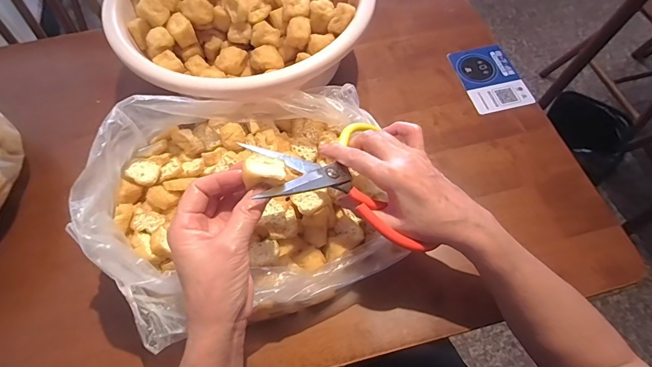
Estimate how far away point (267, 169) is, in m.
0.292
